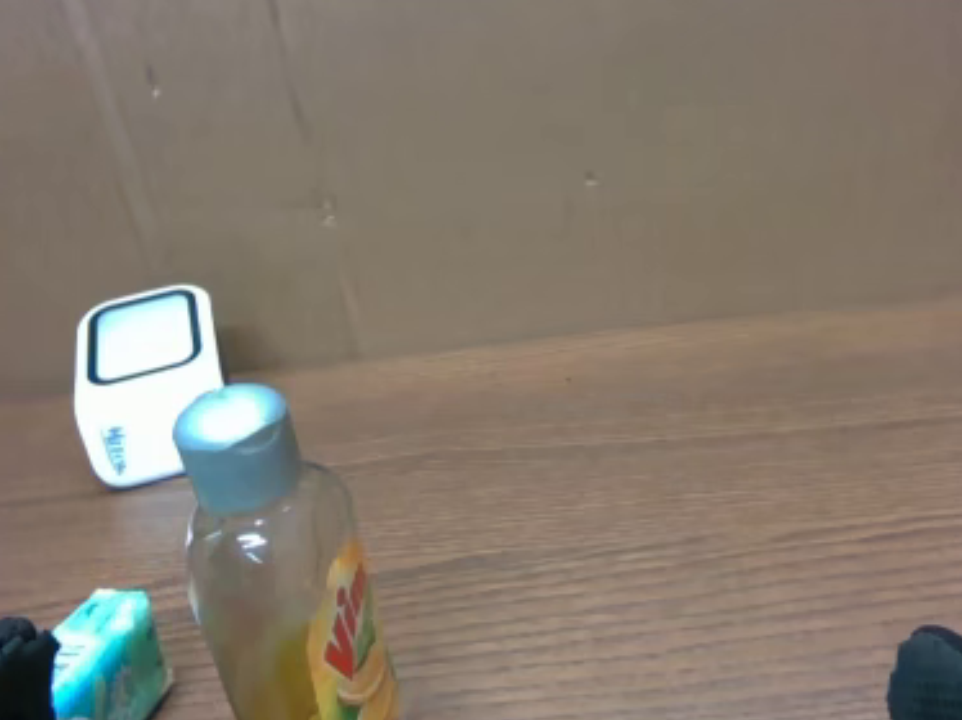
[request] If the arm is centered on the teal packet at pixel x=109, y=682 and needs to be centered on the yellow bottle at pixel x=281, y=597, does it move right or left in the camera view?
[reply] right
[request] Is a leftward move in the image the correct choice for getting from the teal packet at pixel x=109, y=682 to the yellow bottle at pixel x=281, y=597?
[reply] no
